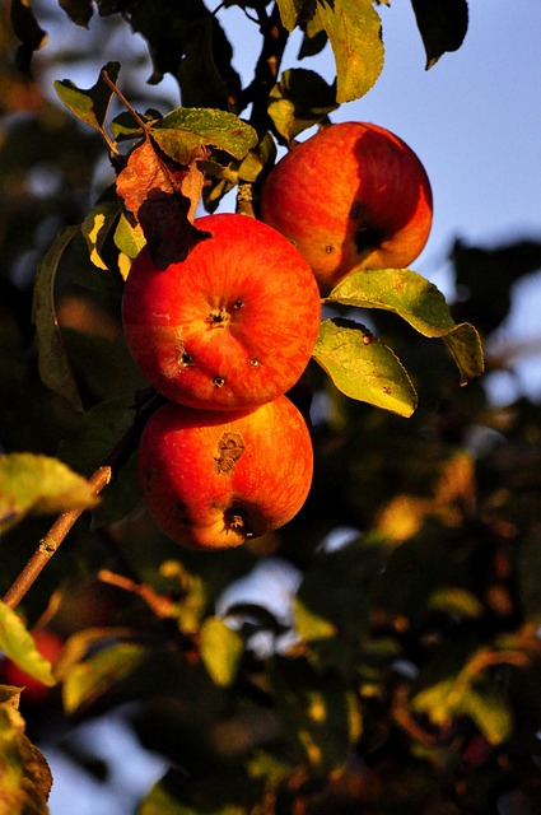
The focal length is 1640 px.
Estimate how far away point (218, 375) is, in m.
0.599
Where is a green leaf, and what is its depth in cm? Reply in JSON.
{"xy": [50, 325], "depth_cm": 65.2}
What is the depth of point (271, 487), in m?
0.634
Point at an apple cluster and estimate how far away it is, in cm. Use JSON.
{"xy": [260, 329], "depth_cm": 60.3}
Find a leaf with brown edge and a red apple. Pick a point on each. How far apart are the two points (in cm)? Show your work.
Leaf with brown edge: at (157, 178), depth: about 60.0 cm
Red apple: at (224, 316), depth: about 60.6 cm
Difference across the image: about 5.6 cm
Depth difference = 60.6 - 60.0 = 0.6 cm
Distance = sqrt(difference across the image^2 + depth difference^2) = sqrt(5.6^2 + 0.6^2) = 5.6 cm
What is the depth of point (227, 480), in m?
0.633
